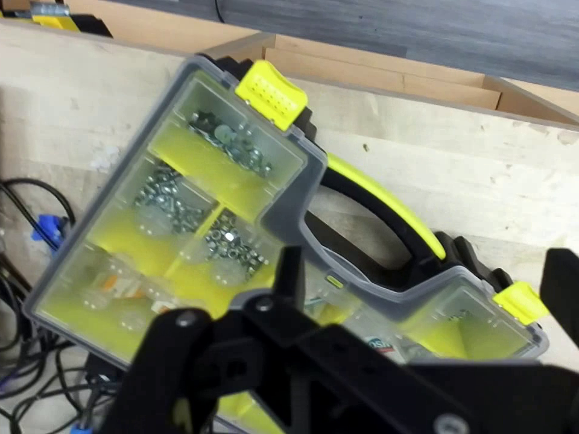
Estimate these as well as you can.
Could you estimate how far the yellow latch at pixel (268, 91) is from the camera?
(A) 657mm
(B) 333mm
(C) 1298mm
(B)
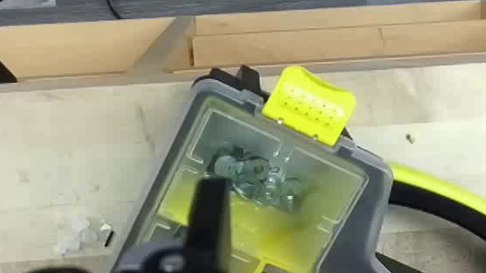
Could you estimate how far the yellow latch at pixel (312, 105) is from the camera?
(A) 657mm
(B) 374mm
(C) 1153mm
(B)
